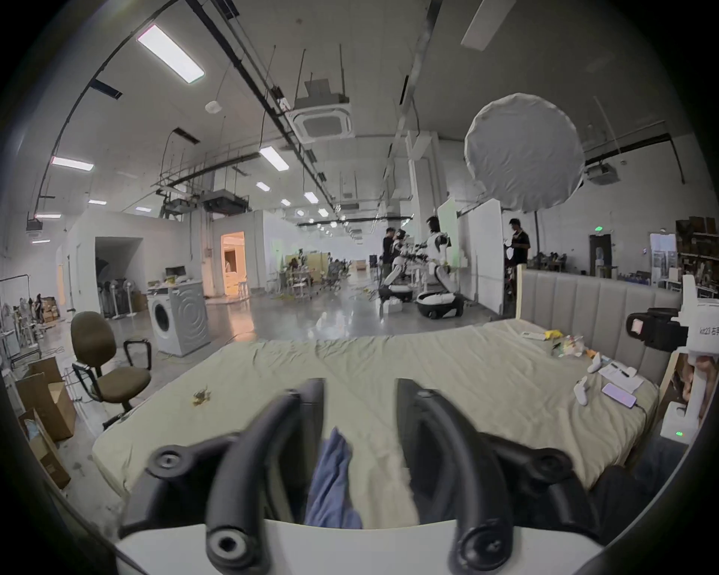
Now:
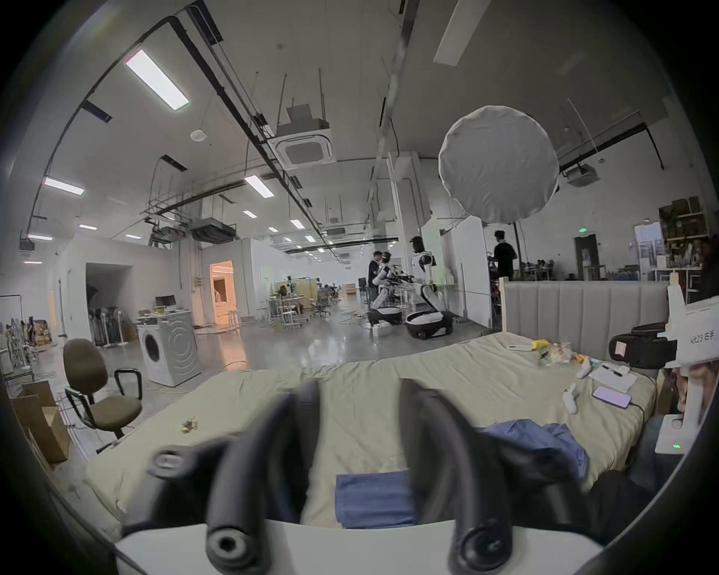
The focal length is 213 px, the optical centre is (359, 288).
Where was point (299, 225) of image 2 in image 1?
[313, 199]
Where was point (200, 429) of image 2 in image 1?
[211, 402]
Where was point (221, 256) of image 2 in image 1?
[233, 228]
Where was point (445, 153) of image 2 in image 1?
[472, 135]
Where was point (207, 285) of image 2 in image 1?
[218, 256]
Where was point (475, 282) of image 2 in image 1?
[488, 267]
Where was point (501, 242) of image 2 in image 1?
[518, 229]
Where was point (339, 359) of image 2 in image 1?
[345, 334]
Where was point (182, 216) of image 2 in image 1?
[194, 188]
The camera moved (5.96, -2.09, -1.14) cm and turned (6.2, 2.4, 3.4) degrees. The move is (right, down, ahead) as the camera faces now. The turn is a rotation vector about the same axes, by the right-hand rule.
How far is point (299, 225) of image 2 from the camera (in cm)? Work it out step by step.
In image 1: (313, 199)
Lens distortion: small
Corrected for the turn = (313, 199) rotated by (-6.2, -2.4, -3.4) degrees = (301, 227)
Parallax in x = 301 - 299 = 2 px, too small to triangulate
Estimated depth ≈ 782.0 cm
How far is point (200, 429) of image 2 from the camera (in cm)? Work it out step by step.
In image 1: (211, 402)
Lens distortion: too large to triangulate
Estimated depth ≈ 52.8 cm
